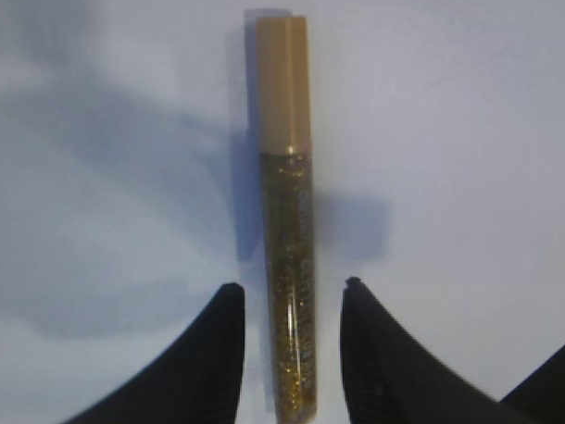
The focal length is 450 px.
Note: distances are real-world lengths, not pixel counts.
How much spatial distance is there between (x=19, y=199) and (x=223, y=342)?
0.075 meters

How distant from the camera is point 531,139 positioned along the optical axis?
0.438 feet

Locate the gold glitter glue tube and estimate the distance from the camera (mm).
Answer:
(285, 201), 122 mm

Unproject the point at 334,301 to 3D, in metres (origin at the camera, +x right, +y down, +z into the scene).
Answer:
(0.017, 0.029, 0.149)

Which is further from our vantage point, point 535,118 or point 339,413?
point 339,413

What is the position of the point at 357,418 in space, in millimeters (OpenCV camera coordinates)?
(16, 45, 101)

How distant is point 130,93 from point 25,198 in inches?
1.63

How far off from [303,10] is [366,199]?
0.183ft

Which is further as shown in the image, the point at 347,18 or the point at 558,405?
the point at 558,405

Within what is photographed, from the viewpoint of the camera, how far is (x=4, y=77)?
0.370ft

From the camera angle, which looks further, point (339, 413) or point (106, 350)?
point (339, 413)

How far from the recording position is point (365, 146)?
0.129 meters

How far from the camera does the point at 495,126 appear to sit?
0.131m

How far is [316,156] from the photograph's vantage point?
0.422 ft

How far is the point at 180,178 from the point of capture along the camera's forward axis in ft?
0.418

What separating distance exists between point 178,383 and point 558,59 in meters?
0.126

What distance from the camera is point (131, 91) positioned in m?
0.117

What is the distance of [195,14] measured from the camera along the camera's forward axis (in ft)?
0.365
